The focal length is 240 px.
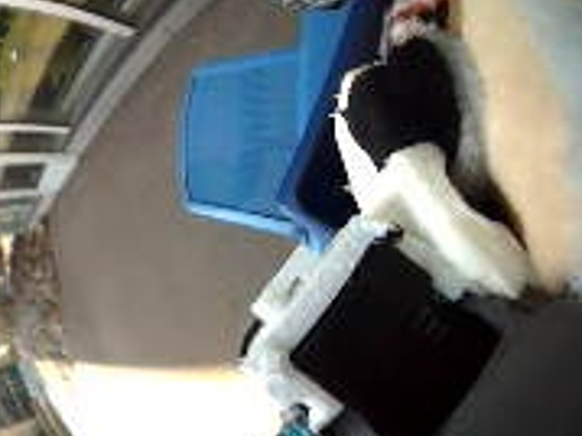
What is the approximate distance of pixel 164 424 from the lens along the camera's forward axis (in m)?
1.713

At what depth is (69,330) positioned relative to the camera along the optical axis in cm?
251.6

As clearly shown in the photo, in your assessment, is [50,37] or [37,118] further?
[37,118]

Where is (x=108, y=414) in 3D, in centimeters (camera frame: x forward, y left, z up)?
(235.5, 247.4, -307.7)

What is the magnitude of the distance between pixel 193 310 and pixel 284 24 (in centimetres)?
161.1

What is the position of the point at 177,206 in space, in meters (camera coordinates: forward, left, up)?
(1.306, 0.643, 0.067)

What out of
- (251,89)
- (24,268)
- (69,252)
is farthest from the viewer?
(24,268)

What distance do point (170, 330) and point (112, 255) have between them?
844 mm

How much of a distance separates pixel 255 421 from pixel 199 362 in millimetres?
526

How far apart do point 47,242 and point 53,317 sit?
1.340m

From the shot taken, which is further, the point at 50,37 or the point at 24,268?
the point at 24,268

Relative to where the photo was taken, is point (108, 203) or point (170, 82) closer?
point (170, 82)

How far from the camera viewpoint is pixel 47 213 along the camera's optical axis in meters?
2.356

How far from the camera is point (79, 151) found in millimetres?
1636

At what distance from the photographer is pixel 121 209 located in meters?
1.538

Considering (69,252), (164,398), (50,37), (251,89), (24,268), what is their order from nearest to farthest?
(251,89), (50,37), (164,398), (69,252), (24,268)

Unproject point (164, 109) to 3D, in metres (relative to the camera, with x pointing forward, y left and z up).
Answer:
(1.264, 0.723, 0.670)

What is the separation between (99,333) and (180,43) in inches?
115.04

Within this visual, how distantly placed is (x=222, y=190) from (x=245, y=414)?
57.49 inches

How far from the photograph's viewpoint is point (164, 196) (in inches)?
52.78

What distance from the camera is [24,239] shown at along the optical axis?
8.898 ft

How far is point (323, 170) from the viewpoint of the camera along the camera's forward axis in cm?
19.1

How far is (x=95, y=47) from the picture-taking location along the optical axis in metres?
0.997
